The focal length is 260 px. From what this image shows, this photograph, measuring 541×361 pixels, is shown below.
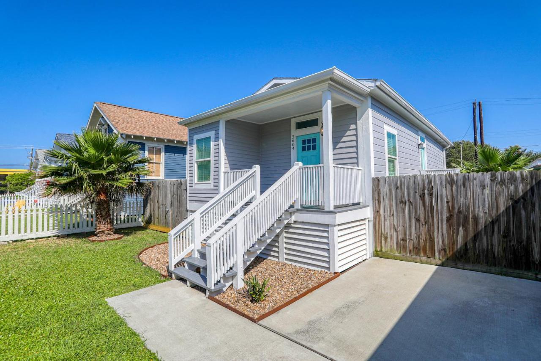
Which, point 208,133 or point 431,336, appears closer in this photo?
point 431,336

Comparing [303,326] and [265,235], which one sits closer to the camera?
[303,326]

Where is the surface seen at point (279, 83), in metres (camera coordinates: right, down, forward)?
(0.27, -2.98, 7.93)

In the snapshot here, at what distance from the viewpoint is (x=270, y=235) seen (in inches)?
208

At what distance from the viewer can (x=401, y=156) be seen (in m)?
8.13

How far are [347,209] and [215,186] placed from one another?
14.6 ft

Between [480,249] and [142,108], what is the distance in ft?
60.7

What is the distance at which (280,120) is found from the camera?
824 cm

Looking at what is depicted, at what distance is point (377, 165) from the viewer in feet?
21.1

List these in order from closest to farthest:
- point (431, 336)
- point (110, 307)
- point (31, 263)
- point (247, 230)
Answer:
point (431, 336) → point (110, 307) → point (247, 230) → point (31, 263)

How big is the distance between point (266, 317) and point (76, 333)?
7.28 ft

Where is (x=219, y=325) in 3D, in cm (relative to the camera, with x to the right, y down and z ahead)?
(-64, 182, 326)

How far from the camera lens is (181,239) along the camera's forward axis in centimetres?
527

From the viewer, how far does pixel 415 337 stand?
2881 mm

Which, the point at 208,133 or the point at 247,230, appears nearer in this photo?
the point at 247,230

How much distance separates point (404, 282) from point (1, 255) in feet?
29.9

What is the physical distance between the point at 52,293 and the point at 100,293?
737mm

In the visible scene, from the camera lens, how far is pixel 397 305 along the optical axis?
143 inches

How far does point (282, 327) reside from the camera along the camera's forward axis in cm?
319

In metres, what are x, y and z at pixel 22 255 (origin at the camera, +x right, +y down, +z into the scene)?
(-6.09, 1.84, 6.36)

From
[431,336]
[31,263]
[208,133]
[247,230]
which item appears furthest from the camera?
[208,133]

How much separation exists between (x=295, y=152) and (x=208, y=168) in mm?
2993

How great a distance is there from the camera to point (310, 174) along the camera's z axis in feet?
18.0
